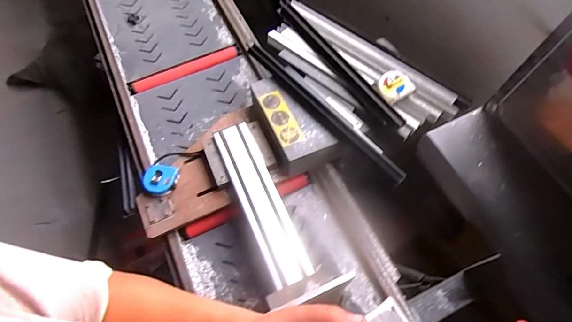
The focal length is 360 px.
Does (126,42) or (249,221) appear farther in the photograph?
(126,42)

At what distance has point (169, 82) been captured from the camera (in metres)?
0.986

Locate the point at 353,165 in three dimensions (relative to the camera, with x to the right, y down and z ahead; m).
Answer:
(0.174, 0.013, 0.936)

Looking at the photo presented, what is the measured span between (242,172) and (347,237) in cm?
27.0

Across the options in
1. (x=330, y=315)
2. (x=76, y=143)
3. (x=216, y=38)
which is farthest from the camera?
(x=76, y=143)

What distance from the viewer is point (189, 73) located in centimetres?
99.7

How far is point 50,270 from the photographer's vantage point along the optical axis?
1.056 ft

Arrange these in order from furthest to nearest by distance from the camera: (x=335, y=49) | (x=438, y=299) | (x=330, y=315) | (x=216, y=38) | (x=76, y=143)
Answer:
(x=76, y=143), (x=216, y=38), (x=335, y=49), (x=438, y=299), (x=330, y=315)

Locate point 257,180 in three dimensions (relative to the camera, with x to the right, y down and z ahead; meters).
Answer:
(-0.061, 0.042, 0.768)

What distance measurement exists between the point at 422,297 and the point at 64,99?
1810 millimetres

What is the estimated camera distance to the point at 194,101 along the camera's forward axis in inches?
37.84

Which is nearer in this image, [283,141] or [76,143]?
[283,141]

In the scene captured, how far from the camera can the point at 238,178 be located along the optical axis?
0.769 m

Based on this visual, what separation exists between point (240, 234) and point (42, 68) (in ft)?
5.311

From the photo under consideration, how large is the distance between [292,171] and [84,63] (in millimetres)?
1392

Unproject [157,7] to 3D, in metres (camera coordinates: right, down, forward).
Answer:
(-0.398, -0.475, 1.123)

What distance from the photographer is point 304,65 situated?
0.856 meters

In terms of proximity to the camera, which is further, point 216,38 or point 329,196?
point 216,38

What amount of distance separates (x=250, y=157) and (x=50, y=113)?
151.6cm

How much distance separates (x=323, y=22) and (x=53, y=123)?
1.532m

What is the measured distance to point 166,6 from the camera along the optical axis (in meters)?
1.124

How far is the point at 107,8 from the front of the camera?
3.715ft

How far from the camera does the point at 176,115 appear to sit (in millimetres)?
945
